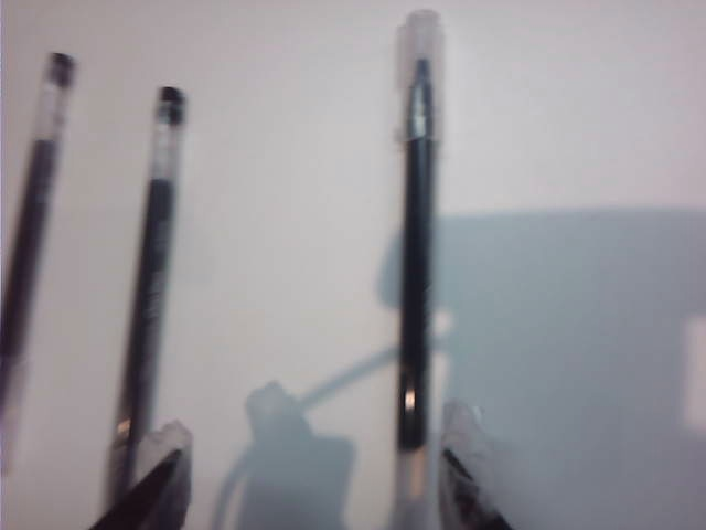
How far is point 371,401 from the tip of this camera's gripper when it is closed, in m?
0.038

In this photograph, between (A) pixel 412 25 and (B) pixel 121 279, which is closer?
(A) pixel 412 25

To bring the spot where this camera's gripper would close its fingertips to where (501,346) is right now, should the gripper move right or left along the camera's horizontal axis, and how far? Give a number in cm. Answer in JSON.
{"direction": "right", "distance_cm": 4.4}

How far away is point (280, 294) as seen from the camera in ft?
0.479

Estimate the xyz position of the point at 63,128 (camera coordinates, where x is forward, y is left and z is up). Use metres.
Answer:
(0.189, 0.111, 0.050)

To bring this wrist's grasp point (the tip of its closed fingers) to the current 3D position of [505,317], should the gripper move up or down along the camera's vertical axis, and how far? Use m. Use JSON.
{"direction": "up", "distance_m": 0.024}

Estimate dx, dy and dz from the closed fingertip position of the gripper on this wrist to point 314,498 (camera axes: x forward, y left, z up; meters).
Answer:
(0.036, 0.003, -0.024)

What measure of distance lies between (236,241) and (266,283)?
17mm

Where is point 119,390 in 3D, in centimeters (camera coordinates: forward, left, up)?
(15.9, 7.5, -4.0)

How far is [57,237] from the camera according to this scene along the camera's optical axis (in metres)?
0.180

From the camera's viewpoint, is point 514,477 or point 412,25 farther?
point 412,25

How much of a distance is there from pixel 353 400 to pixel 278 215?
58 mm

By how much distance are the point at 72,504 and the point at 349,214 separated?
0.412ft

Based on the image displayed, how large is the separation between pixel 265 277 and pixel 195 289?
2.5 centimetres

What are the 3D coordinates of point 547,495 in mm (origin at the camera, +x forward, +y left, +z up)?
(115, -43, -53)

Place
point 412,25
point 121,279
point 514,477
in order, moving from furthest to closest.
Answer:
point 121,279 → point 412,25 → point 514,477

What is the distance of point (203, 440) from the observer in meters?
0.146

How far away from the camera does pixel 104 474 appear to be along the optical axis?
0.155 meters

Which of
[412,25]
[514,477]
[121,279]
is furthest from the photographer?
[121,279]

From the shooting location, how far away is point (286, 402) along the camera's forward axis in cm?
14.0

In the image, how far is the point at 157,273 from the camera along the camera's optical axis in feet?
0.527

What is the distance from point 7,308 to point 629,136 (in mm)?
203

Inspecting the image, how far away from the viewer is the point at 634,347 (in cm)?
11.4

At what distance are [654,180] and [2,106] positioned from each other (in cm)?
23.6

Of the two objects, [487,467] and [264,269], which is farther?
[264,269]

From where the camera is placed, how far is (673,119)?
0.389ft

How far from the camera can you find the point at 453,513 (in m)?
0.084
